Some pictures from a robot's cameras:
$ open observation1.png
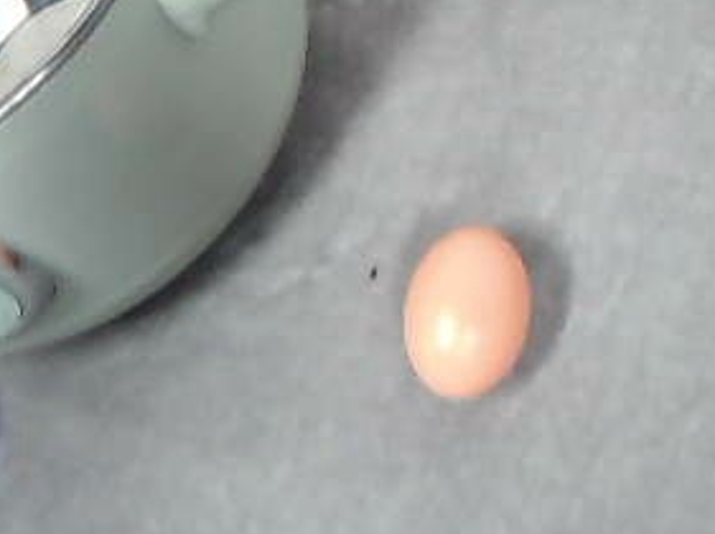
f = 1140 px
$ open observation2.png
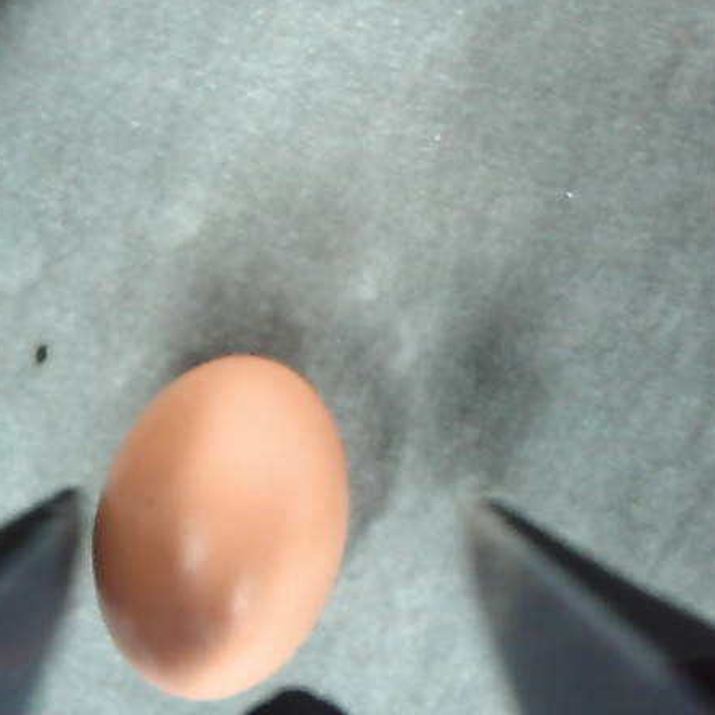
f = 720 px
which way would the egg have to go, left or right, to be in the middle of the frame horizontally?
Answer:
Right
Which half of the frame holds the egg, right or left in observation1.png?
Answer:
Right
